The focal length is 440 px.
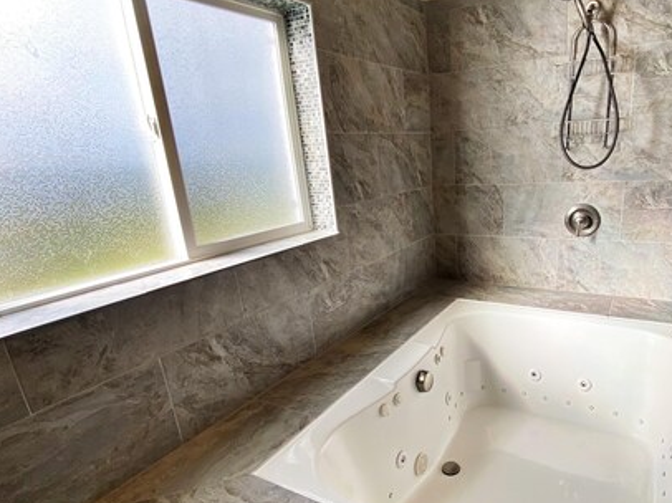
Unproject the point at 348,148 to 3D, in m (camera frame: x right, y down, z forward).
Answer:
(0.07, -0.42, 1.89)

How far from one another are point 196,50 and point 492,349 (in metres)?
1.68

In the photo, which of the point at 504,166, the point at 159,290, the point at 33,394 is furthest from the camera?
the point at 504,166

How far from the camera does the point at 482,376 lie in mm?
2045

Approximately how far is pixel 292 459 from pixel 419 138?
1.70 m

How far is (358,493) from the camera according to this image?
1338 millimetres

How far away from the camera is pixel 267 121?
1769 millimetres

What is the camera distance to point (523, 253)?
7.36 feet

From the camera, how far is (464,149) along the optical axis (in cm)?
232

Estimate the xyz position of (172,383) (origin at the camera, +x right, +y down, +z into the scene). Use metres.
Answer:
(-0.45, 0.39, 1.35)

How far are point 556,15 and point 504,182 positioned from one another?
77cm

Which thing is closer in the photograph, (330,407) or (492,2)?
(330,407)

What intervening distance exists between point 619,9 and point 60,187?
2.14 m

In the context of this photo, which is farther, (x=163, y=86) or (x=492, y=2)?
(x=492, y=2)

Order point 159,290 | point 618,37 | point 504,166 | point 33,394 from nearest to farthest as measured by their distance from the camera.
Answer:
point 33,394 → point 159,290 → point 618,37 → point 504,166

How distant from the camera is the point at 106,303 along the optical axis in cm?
120

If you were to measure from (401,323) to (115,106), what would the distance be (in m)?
1.33

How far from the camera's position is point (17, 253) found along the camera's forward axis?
3.92 ft

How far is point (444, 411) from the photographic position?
5.96 ft

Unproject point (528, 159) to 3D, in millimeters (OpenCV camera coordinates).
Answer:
(986, -462, 2126)

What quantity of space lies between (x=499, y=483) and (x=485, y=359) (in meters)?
0.61

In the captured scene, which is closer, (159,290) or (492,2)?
(159,290)

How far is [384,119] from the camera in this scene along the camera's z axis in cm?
207
